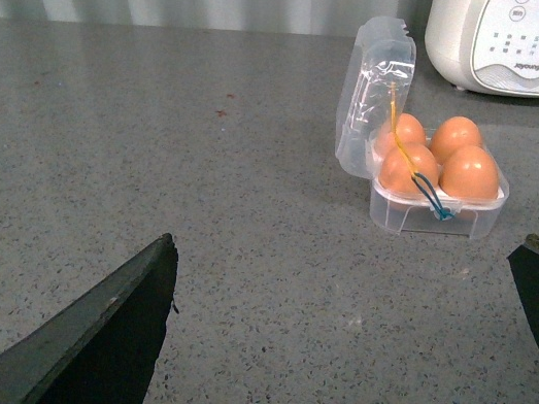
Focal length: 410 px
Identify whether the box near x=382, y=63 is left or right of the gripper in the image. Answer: right
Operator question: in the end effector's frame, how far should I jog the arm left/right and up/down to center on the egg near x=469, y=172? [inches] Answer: right: 4.2 in and down: 3.2 in
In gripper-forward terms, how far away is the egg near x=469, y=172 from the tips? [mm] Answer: 170 mm
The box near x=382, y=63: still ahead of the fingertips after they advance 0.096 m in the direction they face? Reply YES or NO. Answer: YES
